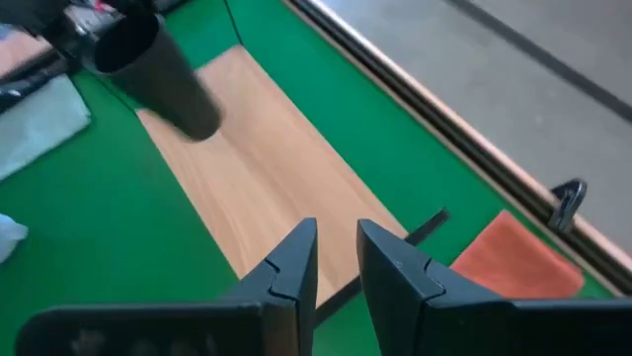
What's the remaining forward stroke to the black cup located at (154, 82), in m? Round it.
About 0.20 metres
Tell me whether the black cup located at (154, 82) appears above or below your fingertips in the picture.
Above
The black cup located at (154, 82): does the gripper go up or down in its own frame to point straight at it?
Up
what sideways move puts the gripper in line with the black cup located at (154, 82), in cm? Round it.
15 centimetres left
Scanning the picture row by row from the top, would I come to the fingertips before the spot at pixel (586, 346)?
Yes
